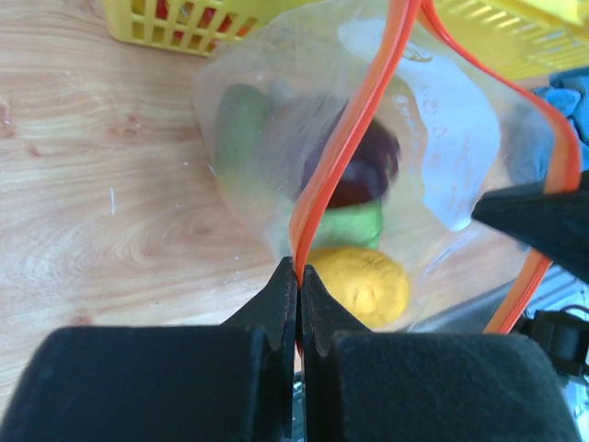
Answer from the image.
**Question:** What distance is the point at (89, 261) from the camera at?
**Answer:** The point at (89, 261) sits 297 mm from the camera.

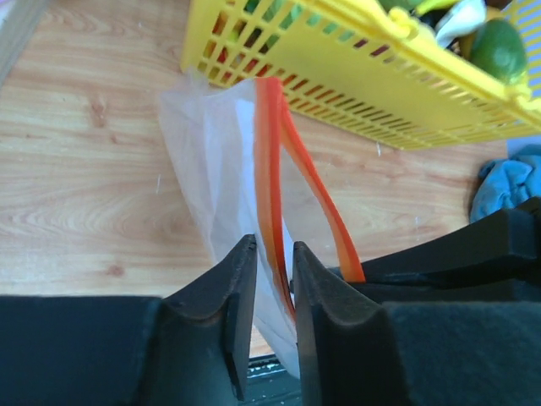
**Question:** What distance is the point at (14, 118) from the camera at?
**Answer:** The point at (14, 118) sits 320 mm from the camera.

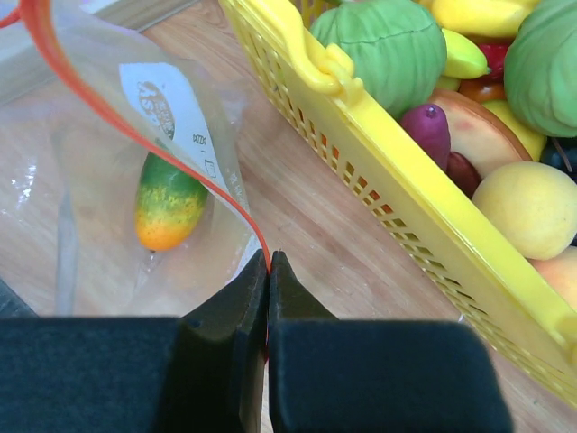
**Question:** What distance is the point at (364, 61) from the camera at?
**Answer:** The point at (364, 61) sits 207 mm from the camera.

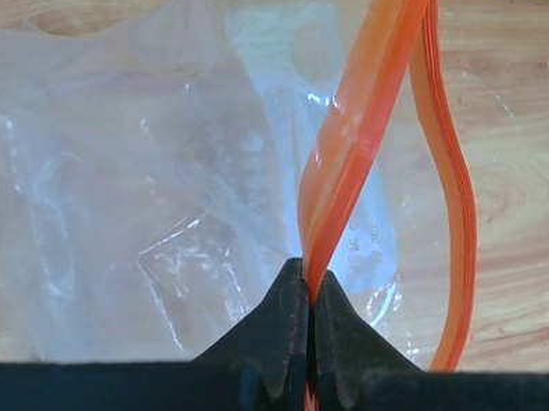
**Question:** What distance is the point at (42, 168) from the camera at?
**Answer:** The point at (42, 168) sits 311 mm from the camera.

